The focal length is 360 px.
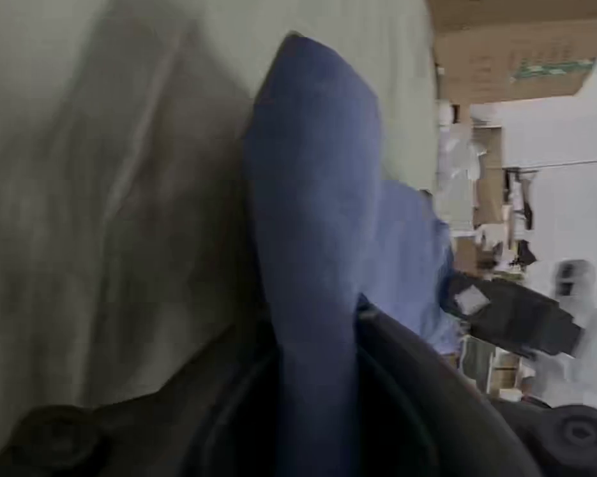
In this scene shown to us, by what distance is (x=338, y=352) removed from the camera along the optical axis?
0.087 metres

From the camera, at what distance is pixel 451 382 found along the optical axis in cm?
6.7

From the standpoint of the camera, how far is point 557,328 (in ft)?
0.854

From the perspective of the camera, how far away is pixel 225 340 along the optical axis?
9.0cm

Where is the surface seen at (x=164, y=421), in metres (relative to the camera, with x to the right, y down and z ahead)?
(-0.025, 0.036, 0.062)

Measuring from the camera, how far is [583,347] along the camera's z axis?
25.7cm

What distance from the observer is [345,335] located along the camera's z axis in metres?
0.088

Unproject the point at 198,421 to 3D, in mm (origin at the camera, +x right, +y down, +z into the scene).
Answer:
(-18, 35, 63)

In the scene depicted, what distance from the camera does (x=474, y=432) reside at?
5.4 cm

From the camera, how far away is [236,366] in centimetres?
7.9

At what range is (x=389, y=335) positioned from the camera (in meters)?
0.085

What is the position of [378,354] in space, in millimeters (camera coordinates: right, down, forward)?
(18, 27, 82)
